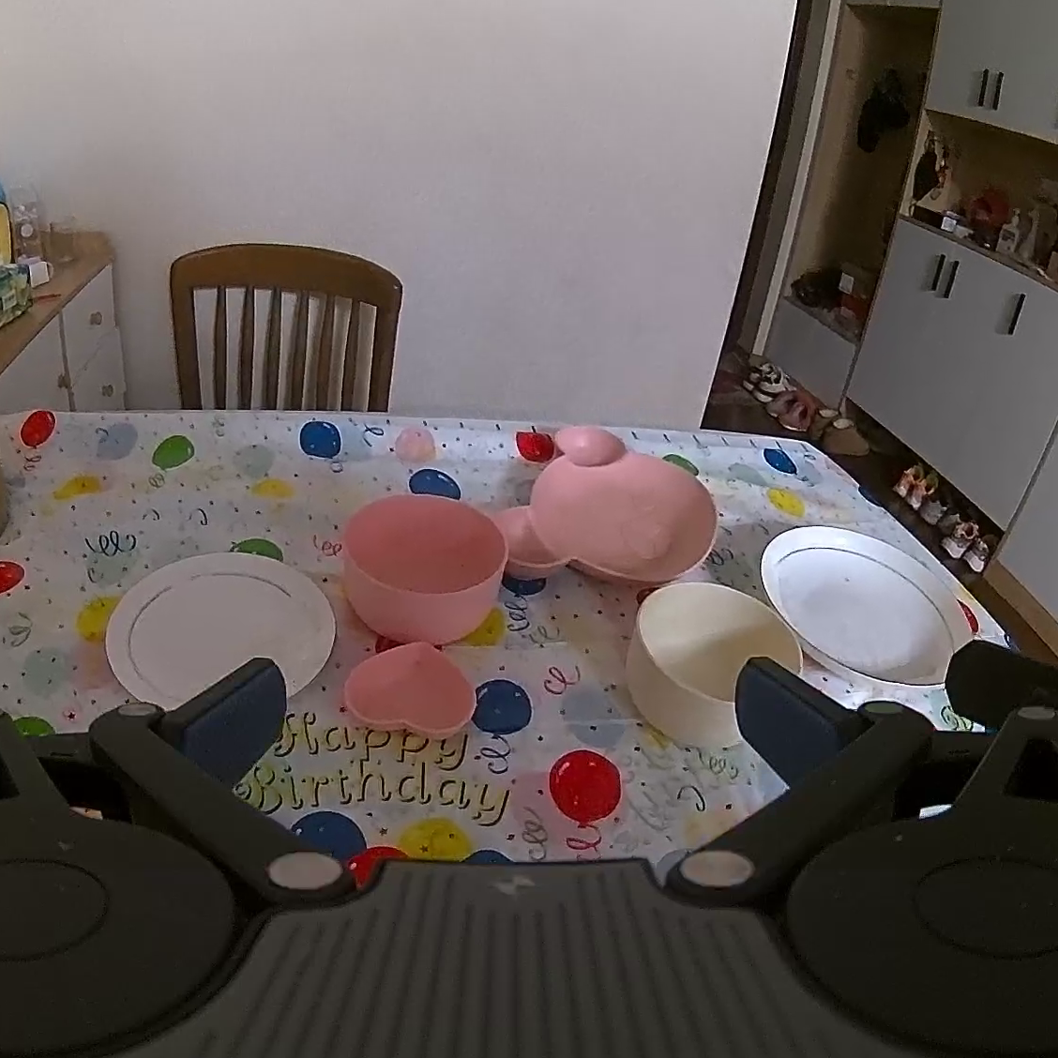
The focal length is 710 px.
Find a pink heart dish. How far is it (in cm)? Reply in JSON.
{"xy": [410, 687], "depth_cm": 40.7}
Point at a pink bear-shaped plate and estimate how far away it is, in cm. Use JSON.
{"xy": [618, 520], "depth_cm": 62.6}
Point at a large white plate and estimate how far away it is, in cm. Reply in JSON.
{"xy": [863, 603], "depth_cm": 56.6}
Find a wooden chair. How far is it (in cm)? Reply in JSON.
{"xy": [285, 335], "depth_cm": 128.6}
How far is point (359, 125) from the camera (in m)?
1.114
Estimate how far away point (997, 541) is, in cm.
199.4
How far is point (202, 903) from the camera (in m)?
0.051
